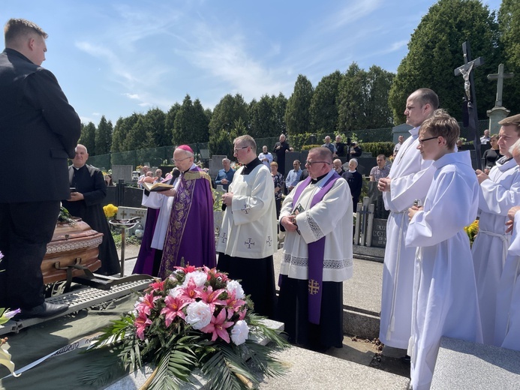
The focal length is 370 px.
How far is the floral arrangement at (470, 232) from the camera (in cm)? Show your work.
Edges: (478, 219), (470, 245)
Real size ≈ 39.7 cm
Size in pixels = √((478 − 470)² + (245 − 219)²) = 27 px
Distance = focal length × real size ÷ size in pixels = 370 × 39.7 ÷ 27 = 544.0 cm
